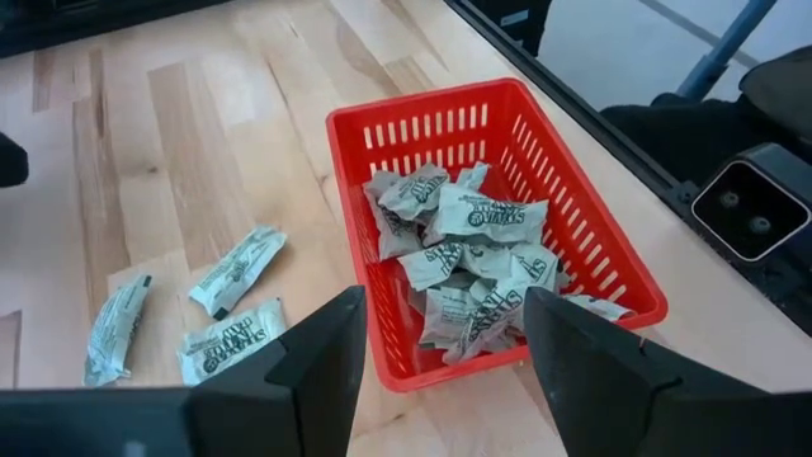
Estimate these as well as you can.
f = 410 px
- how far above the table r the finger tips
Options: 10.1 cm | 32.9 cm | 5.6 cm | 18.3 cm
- 10.1 cm
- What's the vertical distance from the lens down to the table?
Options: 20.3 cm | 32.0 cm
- 20.3 cm
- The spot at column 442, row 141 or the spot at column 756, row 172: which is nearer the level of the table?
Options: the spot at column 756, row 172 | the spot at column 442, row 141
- the spot at column 442, row 141
